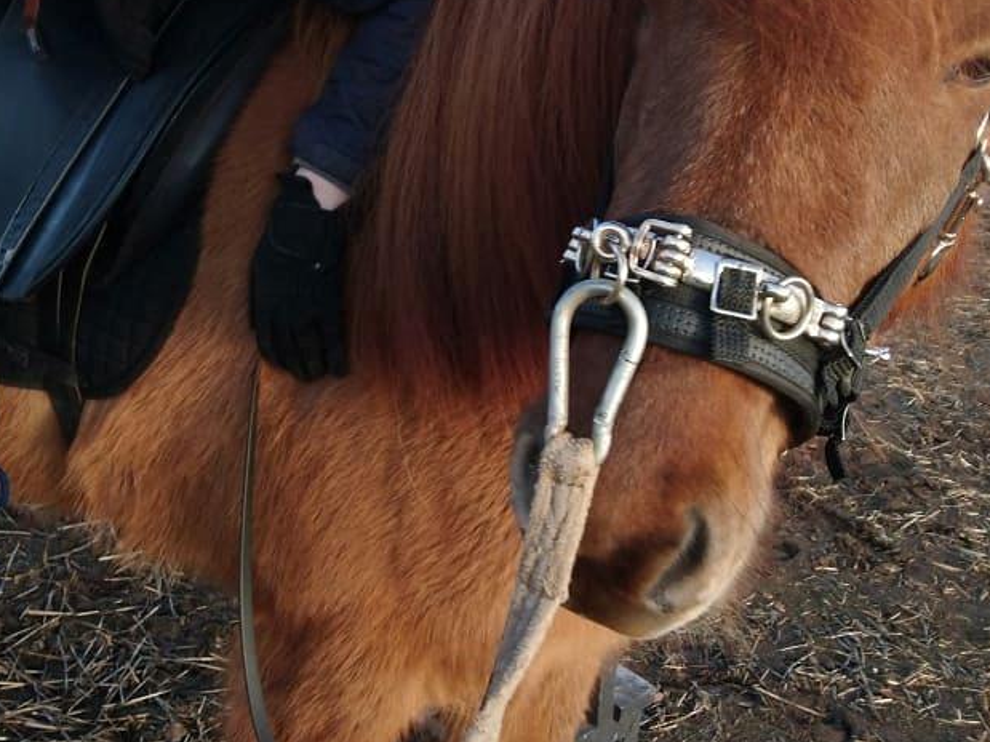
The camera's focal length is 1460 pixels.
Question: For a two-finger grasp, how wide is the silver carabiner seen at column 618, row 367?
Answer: roughly 4.1 centimeters

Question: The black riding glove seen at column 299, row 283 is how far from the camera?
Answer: roughly 94.8 centimeters

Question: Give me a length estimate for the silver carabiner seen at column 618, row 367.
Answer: roughly 8.4 centimeters

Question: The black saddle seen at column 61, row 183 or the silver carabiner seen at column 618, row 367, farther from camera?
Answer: the black saddle

